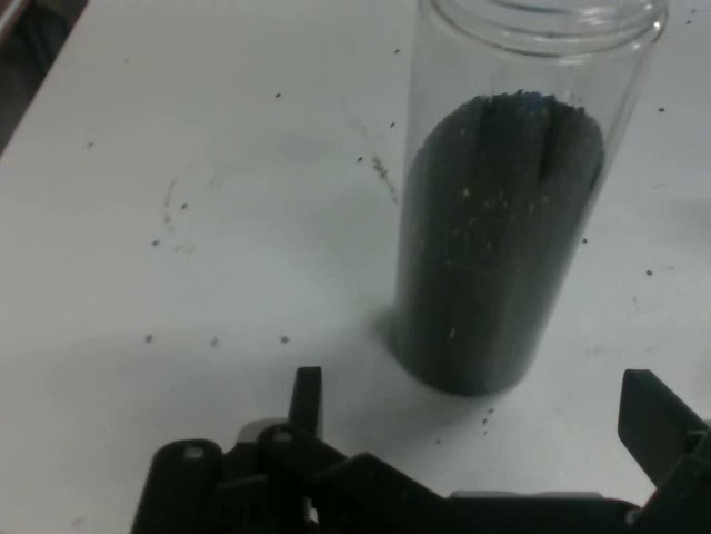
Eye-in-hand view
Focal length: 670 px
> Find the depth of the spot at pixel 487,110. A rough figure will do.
approximately 18 centimeters
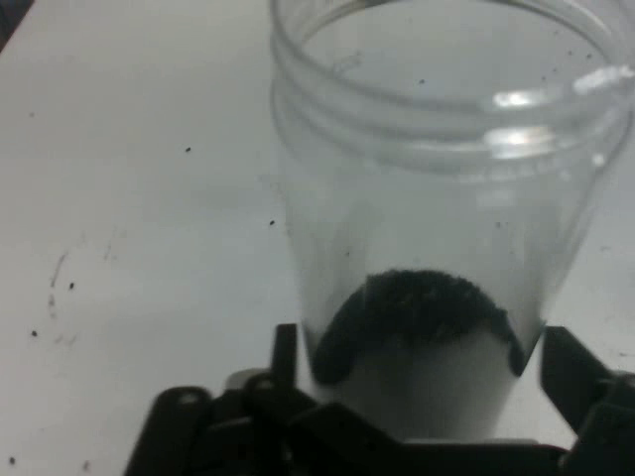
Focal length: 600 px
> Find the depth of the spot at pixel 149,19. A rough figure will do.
approximately 45 centimeters
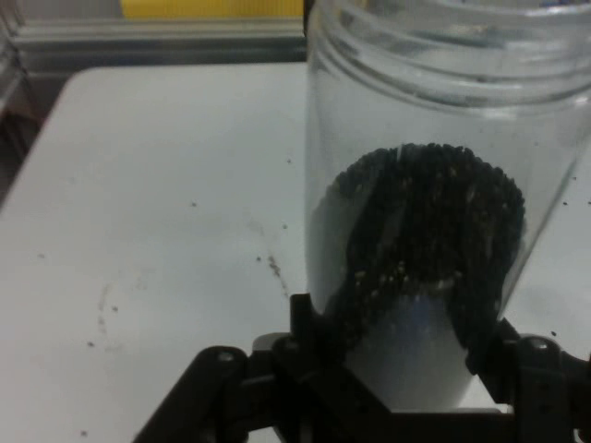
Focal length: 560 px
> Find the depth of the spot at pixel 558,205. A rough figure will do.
approximately 42 centimeters
